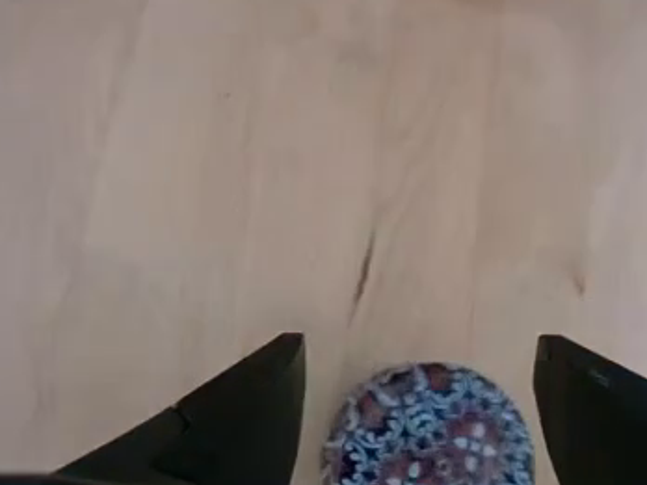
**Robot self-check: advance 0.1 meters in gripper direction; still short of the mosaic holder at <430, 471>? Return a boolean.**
false

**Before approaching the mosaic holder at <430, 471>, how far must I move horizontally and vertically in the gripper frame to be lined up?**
right 0.010 meters and down 0.064 meters

